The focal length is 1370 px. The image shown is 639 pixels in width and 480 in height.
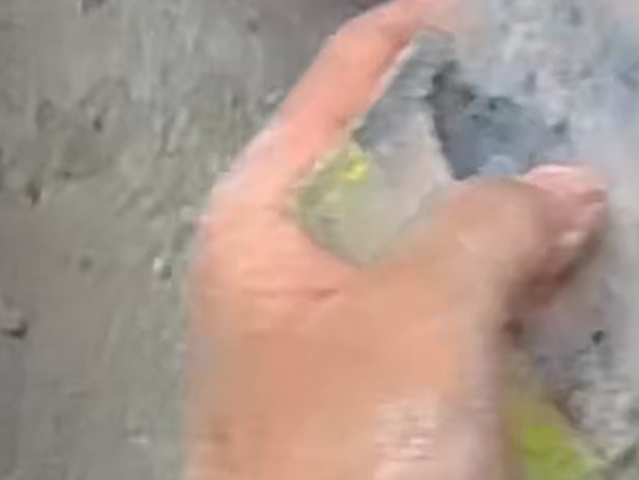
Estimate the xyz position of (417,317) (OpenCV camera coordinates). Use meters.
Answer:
(0.016, 0.012, 0.218)

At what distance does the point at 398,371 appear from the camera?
0.710 ft

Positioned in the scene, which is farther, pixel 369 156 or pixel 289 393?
pixel 369 156

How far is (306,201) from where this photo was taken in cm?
24.4

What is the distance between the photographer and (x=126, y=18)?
565mm

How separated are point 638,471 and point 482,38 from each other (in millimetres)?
330

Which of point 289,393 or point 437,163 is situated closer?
point 289,393

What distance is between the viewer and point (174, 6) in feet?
1.838

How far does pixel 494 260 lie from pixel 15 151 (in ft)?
1.302

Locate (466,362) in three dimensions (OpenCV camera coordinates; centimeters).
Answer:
(2.3, 1.9, 21.5)

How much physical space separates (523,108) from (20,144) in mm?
361

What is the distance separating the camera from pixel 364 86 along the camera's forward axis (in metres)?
0.252

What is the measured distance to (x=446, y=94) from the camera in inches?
10.16

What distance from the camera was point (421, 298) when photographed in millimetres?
219

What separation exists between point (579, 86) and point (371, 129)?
0.048m

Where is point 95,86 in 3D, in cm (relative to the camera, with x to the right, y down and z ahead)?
(-9.2, -6.4, 57.5)

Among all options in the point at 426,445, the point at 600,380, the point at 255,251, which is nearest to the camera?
the point at 426,445

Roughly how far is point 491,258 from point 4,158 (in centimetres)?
40.0

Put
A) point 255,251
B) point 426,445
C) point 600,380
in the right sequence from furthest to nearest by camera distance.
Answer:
point 600,380 > point 255,251 > point 426,445

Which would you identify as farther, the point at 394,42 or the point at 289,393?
the point at 394,42

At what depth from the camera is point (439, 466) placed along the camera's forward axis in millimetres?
216

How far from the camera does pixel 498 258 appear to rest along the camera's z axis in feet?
0.737
